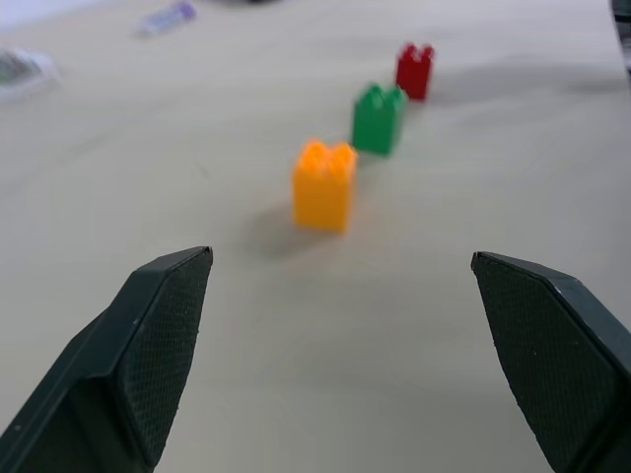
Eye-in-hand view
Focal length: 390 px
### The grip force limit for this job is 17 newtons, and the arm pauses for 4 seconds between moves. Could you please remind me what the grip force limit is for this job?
The grip force limit is 17 newtons.

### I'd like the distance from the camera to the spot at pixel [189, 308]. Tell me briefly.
About 8.4 centimetres from the camera.

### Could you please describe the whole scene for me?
Three small toy-like blocks, one orange, one green and one red, stand in a diagonal row on a pale, plain surface. Two dark gripper fingers reach in from the lower left and lower right, open and apart. A few blurry items, including a whitish and purple one, sit near the top left edge.

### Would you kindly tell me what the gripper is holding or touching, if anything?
Nothing; it appears empty.

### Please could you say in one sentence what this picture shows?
The picture shows an open gripper with dark fingers facing three small coloured blocks on a pale surface.

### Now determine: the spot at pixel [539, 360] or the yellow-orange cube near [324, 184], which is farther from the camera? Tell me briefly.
The yellow-orange cube near [324, 184] is farther.

